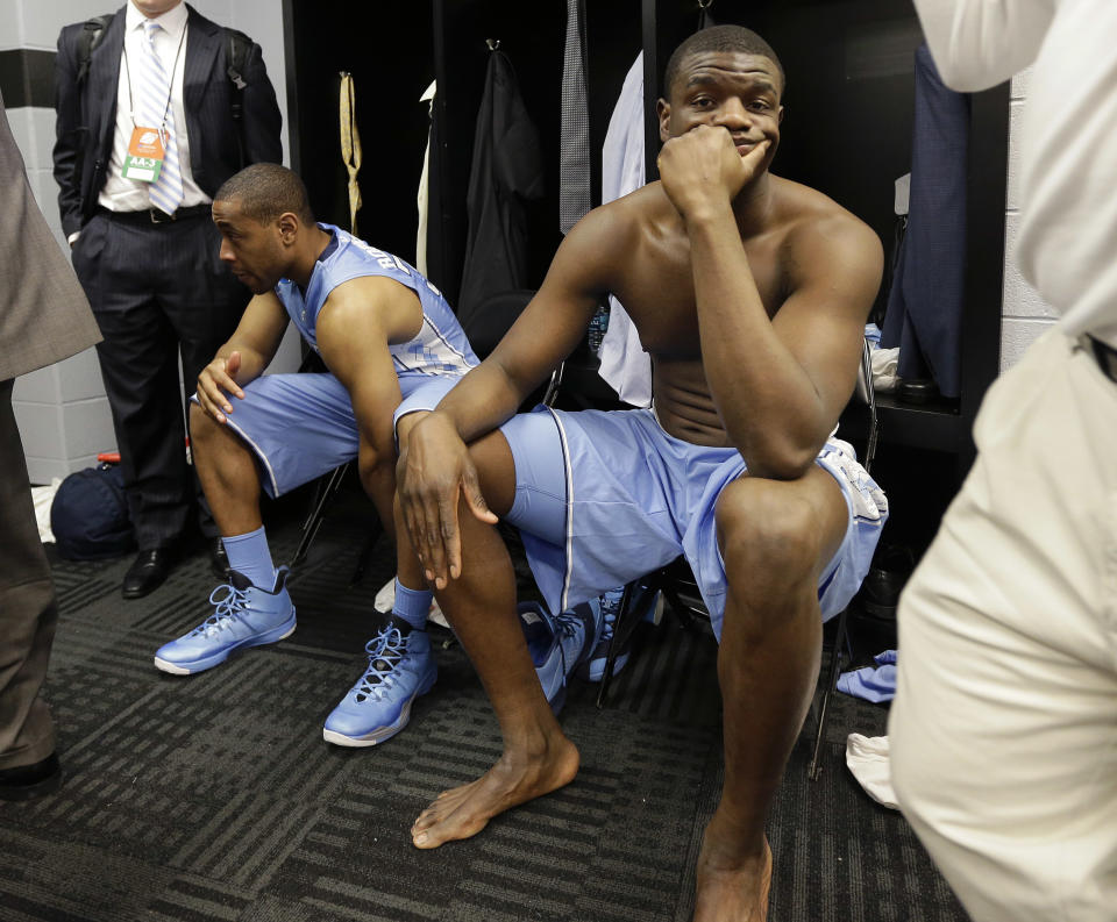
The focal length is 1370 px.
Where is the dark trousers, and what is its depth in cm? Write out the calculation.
Pixel: (148, 347)
Opposite edges: (146, 216), (162, 547)
Apparent size = √((162 − 146)² + (547 − 216)²) = 331 px
Real size ≈ 85.1 cm
Distance from the camera = focal length × real size ÷ apparent size = 1370 × 85.1 ÷ 331 = 352.2 cm
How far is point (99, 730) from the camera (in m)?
2.707
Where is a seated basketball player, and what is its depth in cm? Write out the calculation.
Pixel: (669, 465)
Opposite edges: (697, 919), (753, 33)
Apparent size = √((753 − 697)² + (919 − 33)²) = 888 px
Real size ≈ 154.8 cm
Distance from the camera = focal length × real size ÷ apparent size = 1370 × 154.8 ÷ 888 = 238.8 cm
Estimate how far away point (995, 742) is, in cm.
158.2
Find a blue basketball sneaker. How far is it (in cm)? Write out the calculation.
Pixel: (232, 626)
Opposite edges: (159, 667), (286, 592)
Apparent size = √((286 − 159)² + (667 − 592)²) = 147 px
Real size ≈ 33.0 cm
Distance from the camera = focal length × real size ÷ apparent size = 1370 × 33.0 ÷ 147 = 307.6 cm
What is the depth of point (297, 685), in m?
2.893
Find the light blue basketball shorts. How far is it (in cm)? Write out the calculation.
Pixel: (648, 505)
Opposite edges: (397, 414), (875, 540)
Apparent size = √((875 − 397)² + (540 − 414)²) = 494 px
Real size ≈ 89.1 cm
Distance from the camera = focal length × real size ÷ apparent size = 1370 × 89.1 ÷ 494 = 247.1 cm
